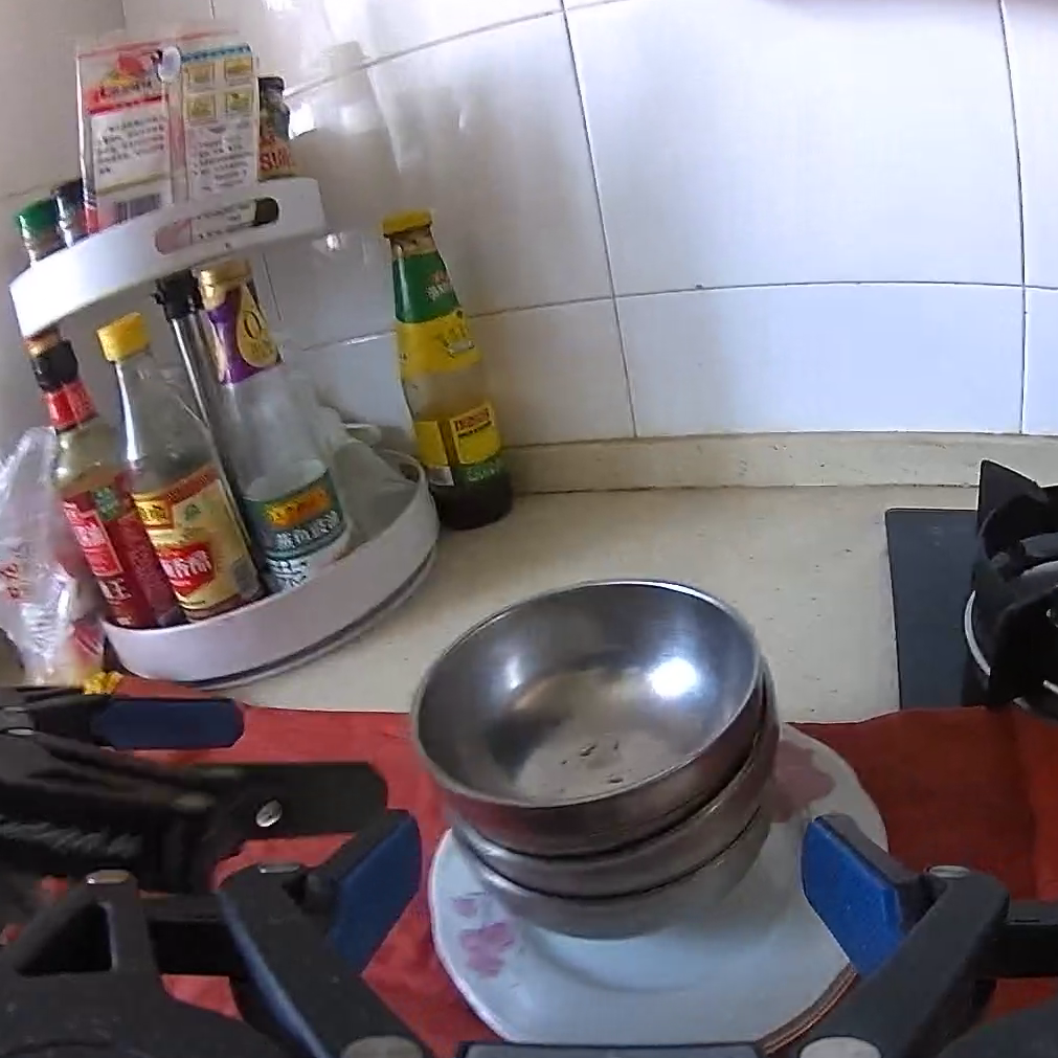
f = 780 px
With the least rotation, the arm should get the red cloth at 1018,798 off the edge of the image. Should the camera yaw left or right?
left
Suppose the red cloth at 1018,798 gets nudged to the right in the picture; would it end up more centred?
no
